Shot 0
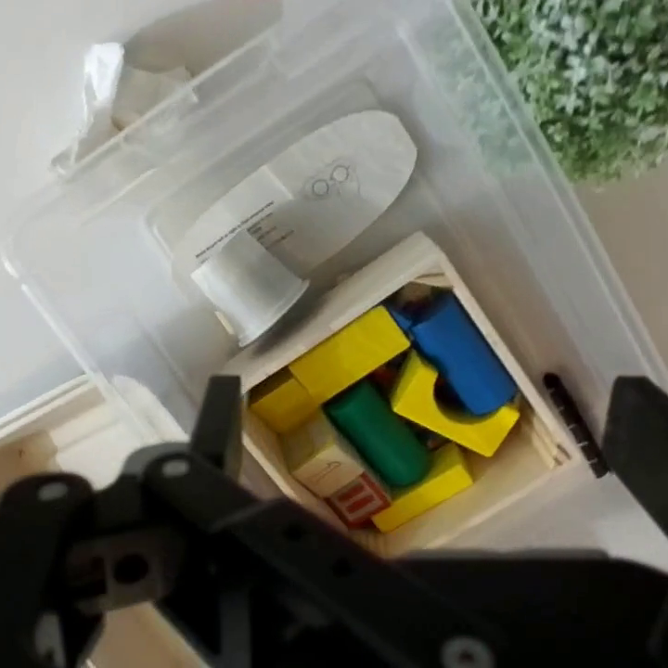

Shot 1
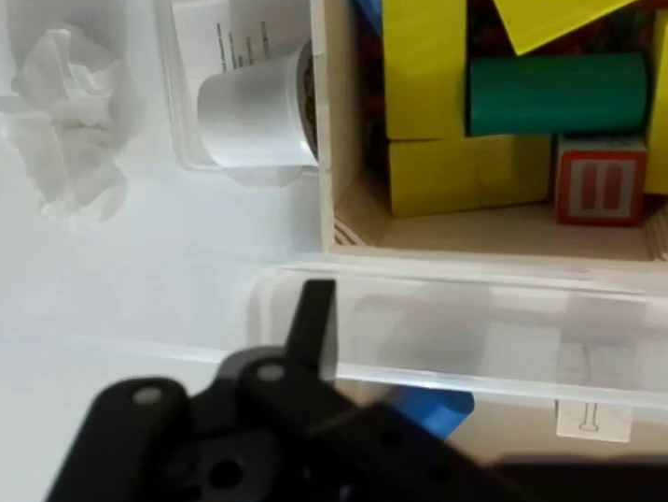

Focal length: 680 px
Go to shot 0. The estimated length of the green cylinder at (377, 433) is 7 cm.
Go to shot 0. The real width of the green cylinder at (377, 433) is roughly 3 cm.
